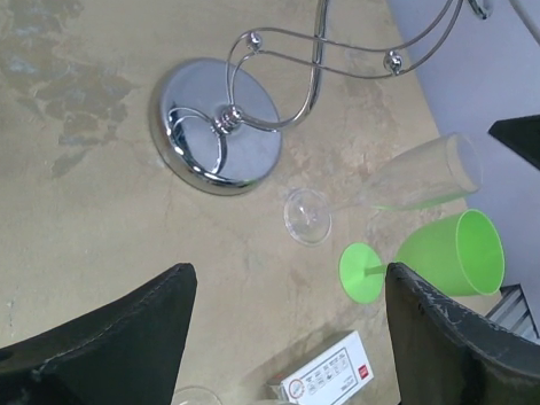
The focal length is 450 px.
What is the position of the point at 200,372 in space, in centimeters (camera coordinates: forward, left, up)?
(40.9, 6.2, -15.2)

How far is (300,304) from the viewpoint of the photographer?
0.487 metres

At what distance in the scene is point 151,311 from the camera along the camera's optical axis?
11.0 cm

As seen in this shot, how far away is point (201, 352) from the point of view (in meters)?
0.414

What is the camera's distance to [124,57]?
0.442 metres

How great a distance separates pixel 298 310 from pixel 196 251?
5.18 inches

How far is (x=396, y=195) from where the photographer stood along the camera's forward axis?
15.66 inches

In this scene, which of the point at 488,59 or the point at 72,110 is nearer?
the point at 72,110

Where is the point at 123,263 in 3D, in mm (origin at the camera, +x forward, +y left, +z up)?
(396, 125, -52)

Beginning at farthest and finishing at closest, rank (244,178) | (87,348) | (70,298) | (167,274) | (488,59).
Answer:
(488,59) → (244,178) → (70,298) → (167,274) → (87,348)

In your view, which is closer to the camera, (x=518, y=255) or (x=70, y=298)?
(x=70, y=298)

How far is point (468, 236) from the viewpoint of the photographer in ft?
1.488

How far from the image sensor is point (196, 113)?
44.8cm

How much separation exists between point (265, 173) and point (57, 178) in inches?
7.71

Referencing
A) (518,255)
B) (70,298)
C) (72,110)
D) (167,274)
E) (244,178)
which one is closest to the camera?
(167,274)

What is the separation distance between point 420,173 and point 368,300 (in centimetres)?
22.6

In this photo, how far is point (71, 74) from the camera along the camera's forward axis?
1.348ft

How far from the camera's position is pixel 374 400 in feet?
1.673

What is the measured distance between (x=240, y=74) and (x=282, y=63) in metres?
0.089

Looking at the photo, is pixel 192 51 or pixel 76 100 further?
pixel 192 51

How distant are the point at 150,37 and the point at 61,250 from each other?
230 millimetres

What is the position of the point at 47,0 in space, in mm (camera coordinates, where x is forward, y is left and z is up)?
(415, 198, 181)

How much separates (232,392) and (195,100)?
28.2 cm
